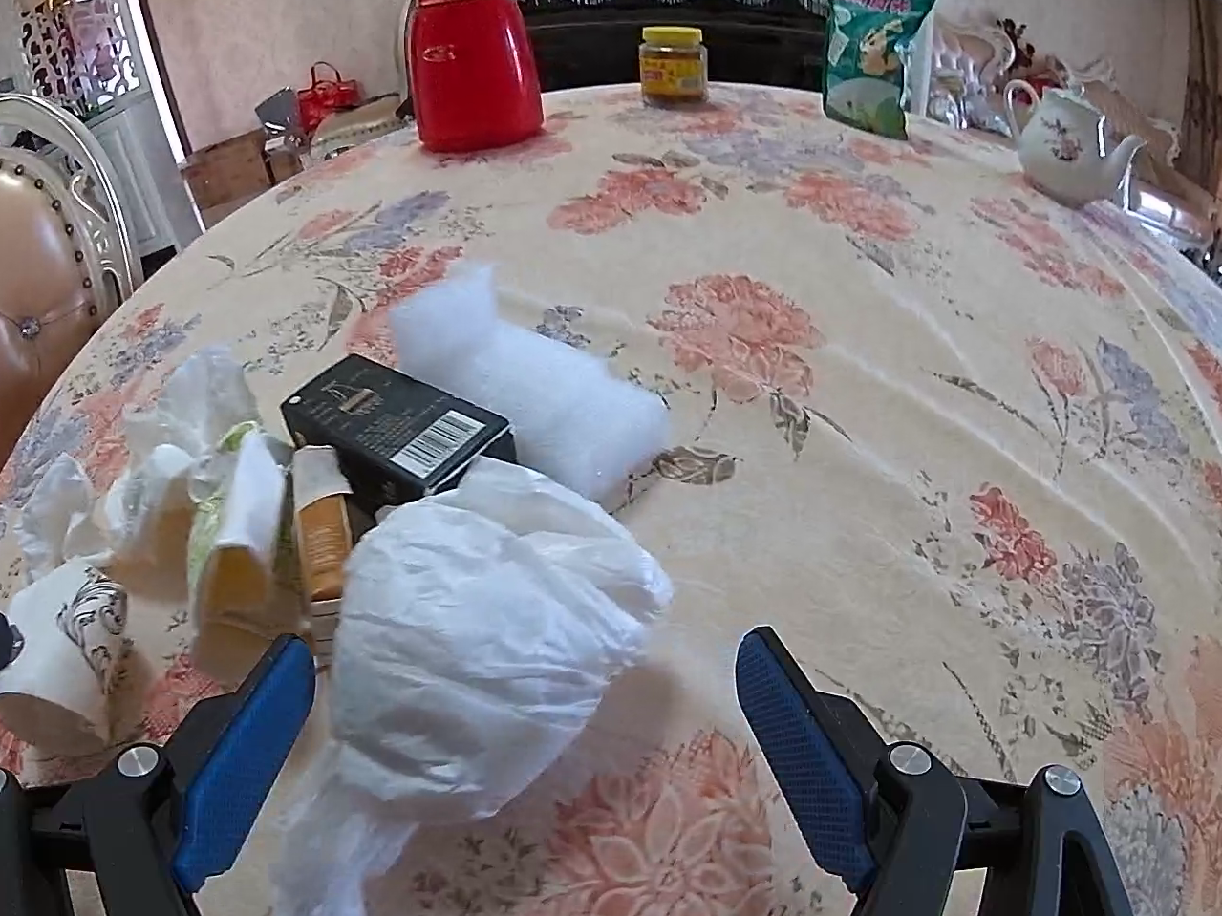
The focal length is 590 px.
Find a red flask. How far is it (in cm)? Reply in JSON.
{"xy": [473, 51], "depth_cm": 46.1}
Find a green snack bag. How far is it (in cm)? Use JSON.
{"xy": [874, 46], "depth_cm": 46.8}
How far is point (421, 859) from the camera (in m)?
0.13
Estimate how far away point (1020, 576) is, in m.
0.16
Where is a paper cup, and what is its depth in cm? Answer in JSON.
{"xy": [57, 657], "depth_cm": 13.1}
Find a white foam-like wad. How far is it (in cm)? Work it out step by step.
Position in the image: (535, 390)
Opposite edges: (414, 294), (640, 468)
Apparent size = √((640 − 414)² + (468 − 294)²) = 285 px
Physical size ≈ 10.3 cm
Depth = focal length × physical size / apparent size = 590 × 10.3 / 285 = 21.3 cm
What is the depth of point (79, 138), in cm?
38.2
